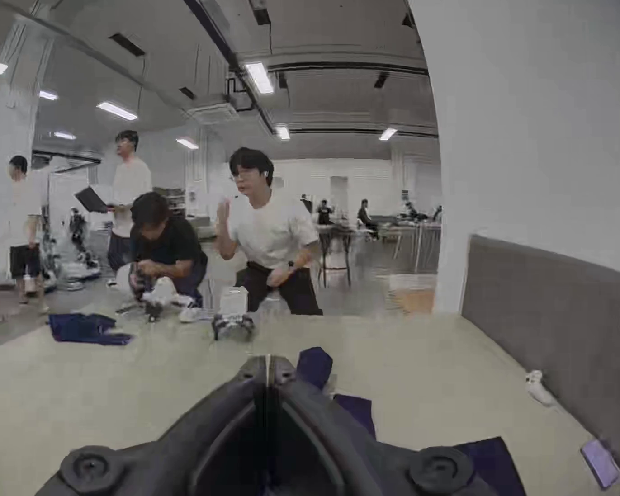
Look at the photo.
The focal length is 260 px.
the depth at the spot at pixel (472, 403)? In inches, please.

20.5

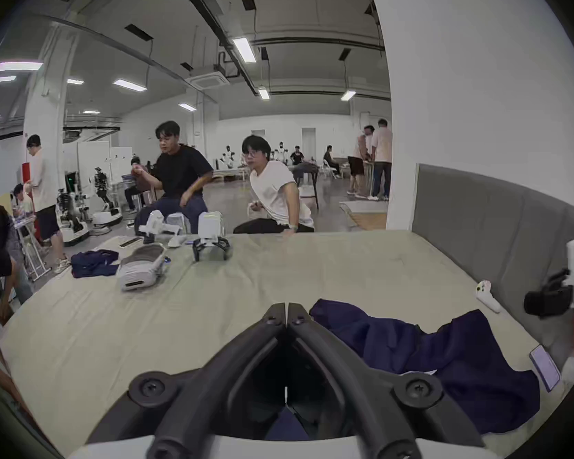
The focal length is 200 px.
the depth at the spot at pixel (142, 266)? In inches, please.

22.0

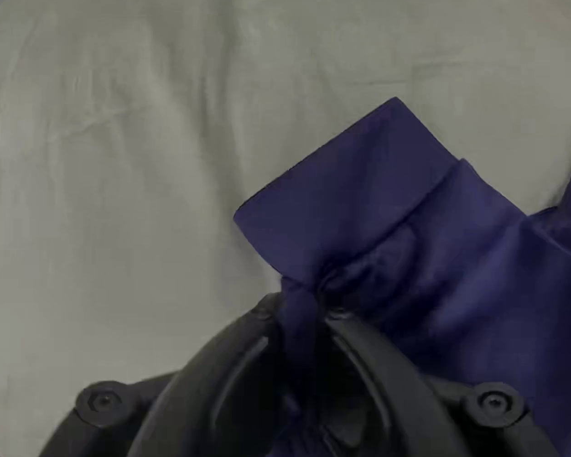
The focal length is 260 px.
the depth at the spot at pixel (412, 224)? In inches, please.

4.4

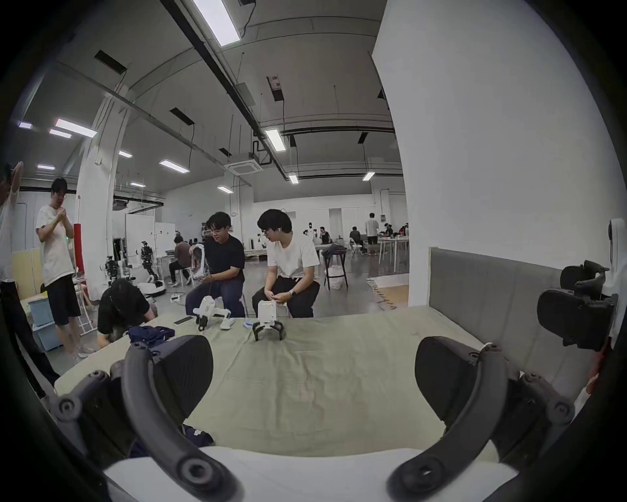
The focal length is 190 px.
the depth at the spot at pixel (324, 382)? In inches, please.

21.3

